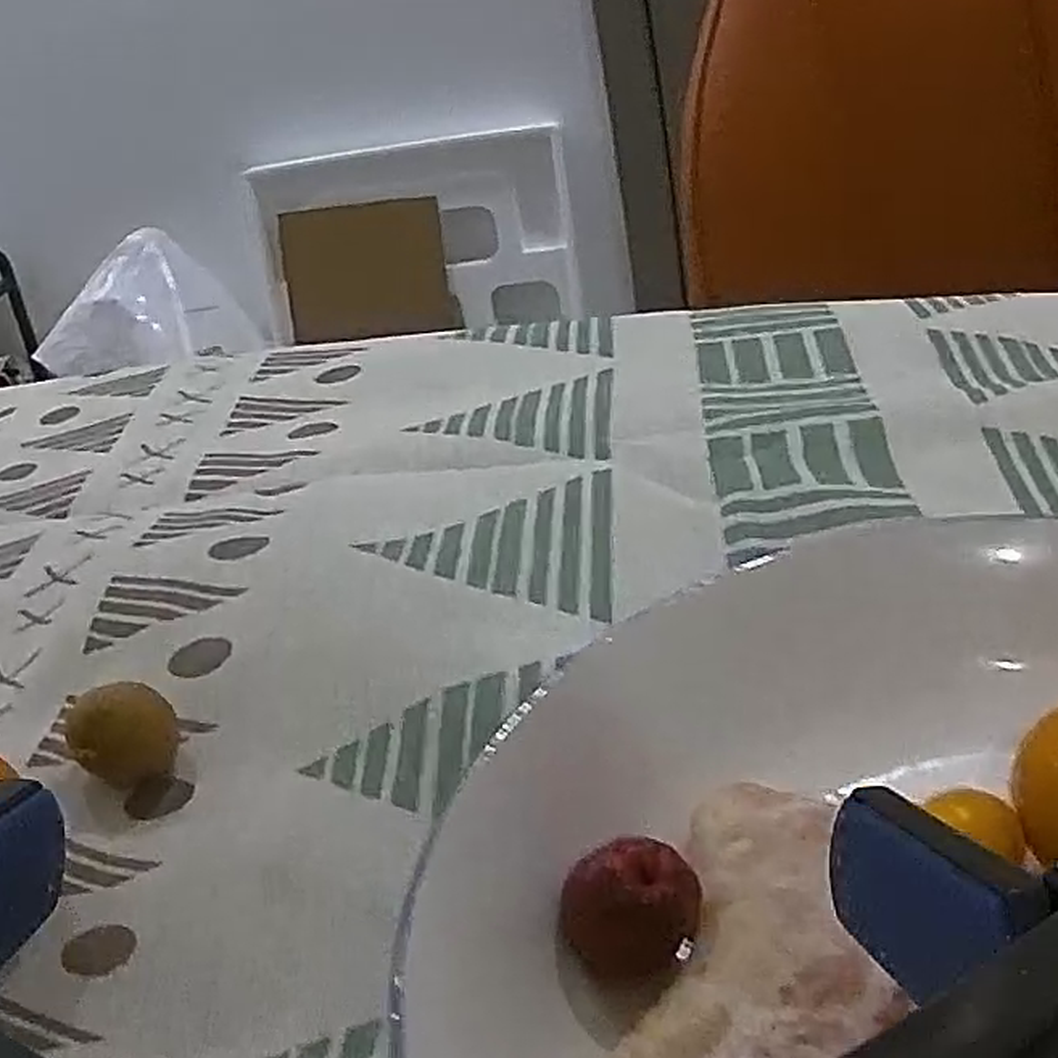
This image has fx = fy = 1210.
### Would a block dropped immediately to the image-left of the brownish-green fruit @ (121,727) crowd the space between the brownish-green fruit @ (121,727) and the small dark red fruit @ (628,904)?
no

### After a left-right flip of the image, is the brownish-green fruit @ (121,727) to the right or left of the small dark red fruit @ (628,904)?
right

